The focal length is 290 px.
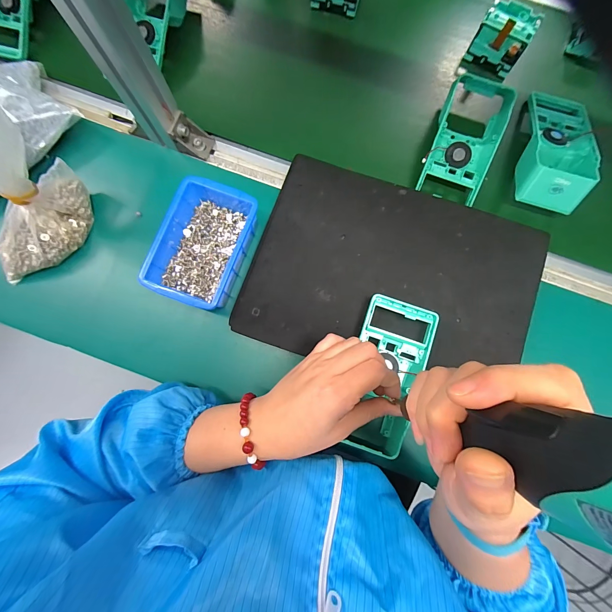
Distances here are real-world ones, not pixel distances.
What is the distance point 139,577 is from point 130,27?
0.456m

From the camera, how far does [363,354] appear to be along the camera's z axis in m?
0.253

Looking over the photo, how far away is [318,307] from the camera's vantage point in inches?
14.02

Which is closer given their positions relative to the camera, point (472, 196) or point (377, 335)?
point (377, 335)

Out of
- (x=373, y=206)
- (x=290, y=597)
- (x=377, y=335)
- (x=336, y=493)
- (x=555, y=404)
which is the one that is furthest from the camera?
(x=373, y=206)

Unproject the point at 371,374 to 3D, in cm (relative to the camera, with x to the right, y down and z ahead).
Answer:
(5.5, 5.8, 24.2)

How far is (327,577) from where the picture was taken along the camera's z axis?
20.9 cm

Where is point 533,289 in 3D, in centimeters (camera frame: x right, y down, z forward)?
(28.4, -2.1, 36.0)

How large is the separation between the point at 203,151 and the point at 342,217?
22.3 cm

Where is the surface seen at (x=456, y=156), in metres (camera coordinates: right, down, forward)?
(0.208, -0.206, 0.398)

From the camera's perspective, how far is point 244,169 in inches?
16.28

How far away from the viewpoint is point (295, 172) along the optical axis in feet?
1.259

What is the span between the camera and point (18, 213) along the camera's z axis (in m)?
0.338

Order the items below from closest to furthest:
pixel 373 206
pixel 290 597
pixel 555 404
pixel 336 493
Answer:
1. pixel 555 404
2. pixel 290 597
3. pixel 336 493
4. pixel 373 206

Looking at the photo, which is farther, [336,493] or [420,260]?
[420,260]

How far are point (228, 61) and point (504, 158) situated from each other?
470mm

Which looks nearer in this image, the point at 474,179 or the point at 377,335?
the point at 377,335

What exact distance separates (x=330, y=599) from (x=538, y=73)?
702 millimetres

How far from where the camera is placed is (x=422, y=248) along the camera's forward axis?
0.365m

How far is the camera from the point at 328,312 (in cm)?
35.5

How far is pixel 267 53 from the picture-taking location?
0.515 metres

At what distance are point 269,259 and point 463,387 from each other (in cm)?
27.6

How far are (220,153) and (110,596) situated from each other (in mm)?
461
